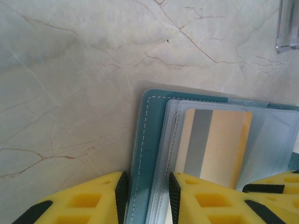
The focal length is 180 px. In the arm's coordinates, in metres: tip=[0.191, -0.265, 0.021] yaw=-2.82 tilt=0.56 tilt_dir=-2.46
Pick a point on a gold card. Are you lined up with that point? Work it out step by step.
Gold card: pixel (224, 144)
Going straight down, the gripper lands at: (147, 180)
Gap right in the picture ≈ 0.053 m
Gap up in the picture ≈ 0.009 m
Picture right, in the arm's axes = (cos(yaw), sin(yaw)) = (cos(-2.82), sin(-2.82)) = (-0.949, -0.316)
Picture up, in the arm's axes = (-sin(yaw), cos(yaw)) = (0.316, -0.949)
Move = gap right × picture right + gap up × picture up = 0.053 × (-0.949, -0.316) + 0.009 × (0.316, -0.949) = (-0.047, -0.025) m
Target = tip + move = (0.191, -0.265) + (-0.047, -0.025) = (0.144, -0.290) m
Length of the move = √((-0.047)² + (-0.025)²) = 0.053 m
Lined up (within 0.02 m)? 0.053 ≥ 0.02, so no
